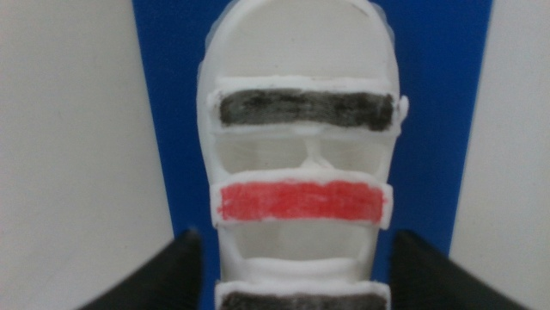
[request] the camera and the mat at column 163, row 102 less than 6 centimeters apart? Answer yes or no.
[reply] no
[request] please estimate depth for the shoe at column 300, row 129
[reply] 8.5 centimeters
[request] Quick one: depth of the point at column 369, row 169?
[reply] 9.0 centimeters
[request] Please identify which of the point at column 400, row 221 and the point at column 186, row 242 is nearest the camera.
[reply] the point at column 186, row 242
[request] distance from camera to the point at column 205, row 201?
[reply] 13.1 centimeters
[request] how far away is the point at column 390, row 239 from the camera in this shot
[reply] 14.2 centimeters
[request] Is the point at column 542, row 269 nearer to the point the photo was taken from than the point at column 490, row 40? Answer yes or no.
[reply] no
